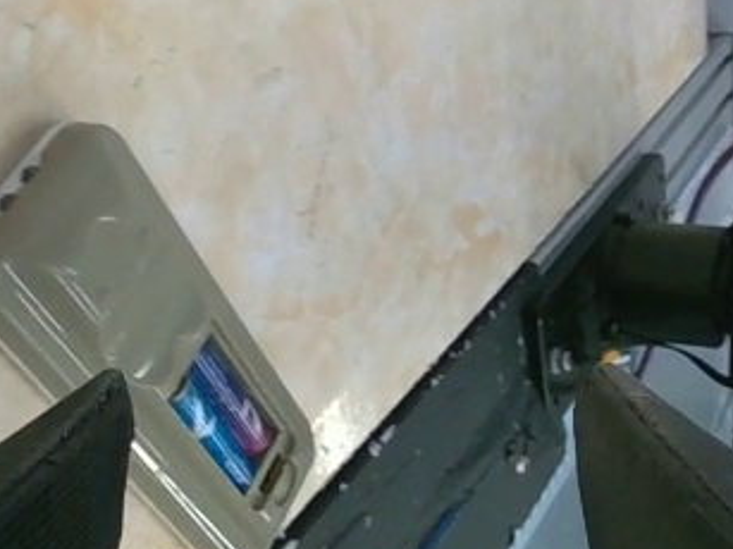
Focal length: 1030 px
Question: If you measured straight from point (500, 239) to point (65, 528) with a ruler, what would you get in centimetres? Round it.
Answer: approx. 35 cm

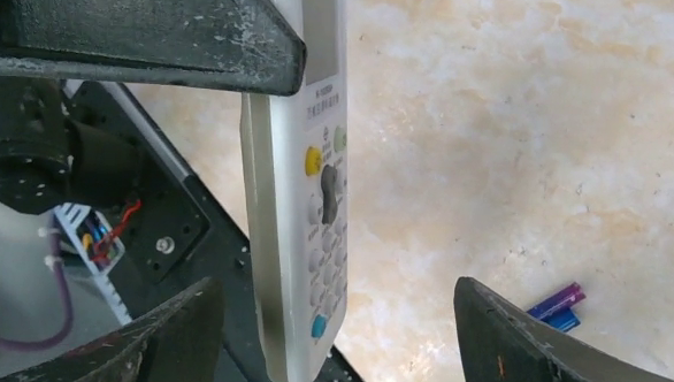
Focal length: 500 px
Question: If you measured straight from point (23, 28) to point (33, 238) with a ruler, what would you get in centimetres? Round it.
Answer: approx. 43 cm

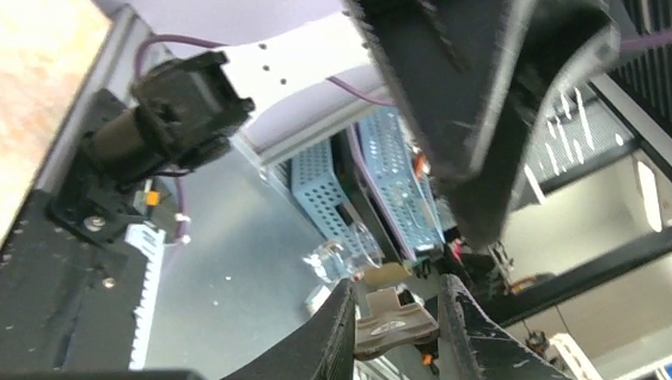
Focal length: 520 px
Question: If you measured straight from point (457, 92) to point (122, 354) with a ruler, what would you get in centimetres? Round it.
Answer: approx. 37 cm

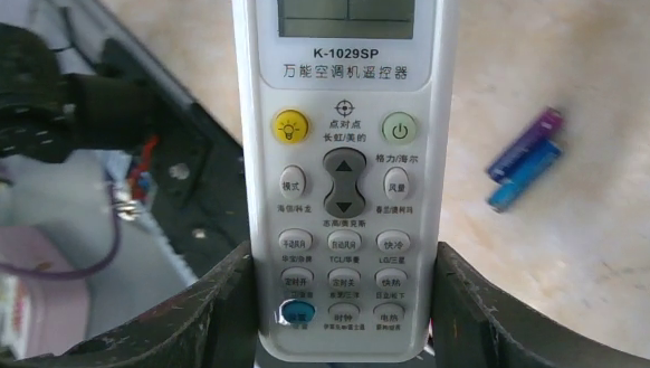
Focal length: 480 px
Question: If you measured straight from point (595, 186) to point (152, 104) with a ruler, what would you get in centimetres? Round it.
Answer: approx. 36 cm

